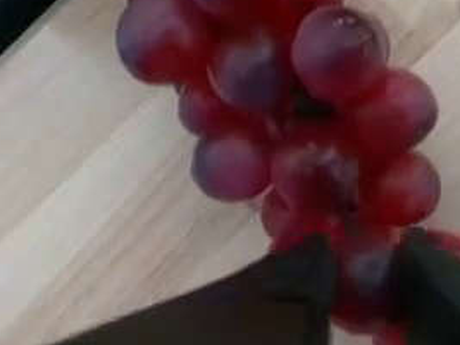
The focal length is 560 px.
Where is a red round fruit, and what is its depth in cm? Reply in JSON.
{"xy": [400, 181], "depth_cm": 11.9}
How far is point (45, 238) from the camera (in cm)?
16.3
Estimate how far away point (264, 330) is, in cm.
5.8
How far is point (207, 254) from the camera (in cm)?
15.2
